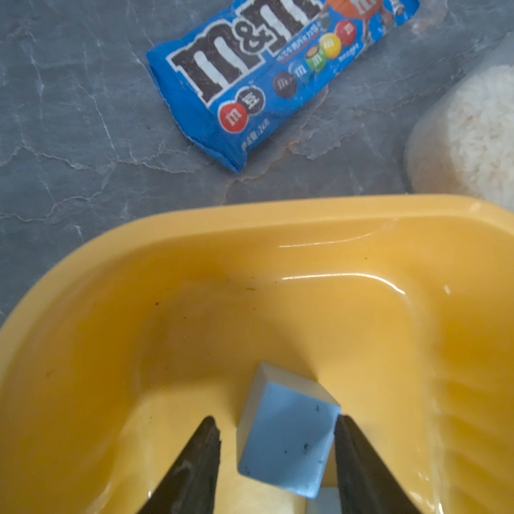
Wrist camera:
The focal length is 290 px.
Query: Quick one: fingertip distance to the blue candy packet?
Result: 131 mm
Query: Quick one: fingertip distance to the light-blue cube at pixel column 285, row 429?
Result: 6 mm
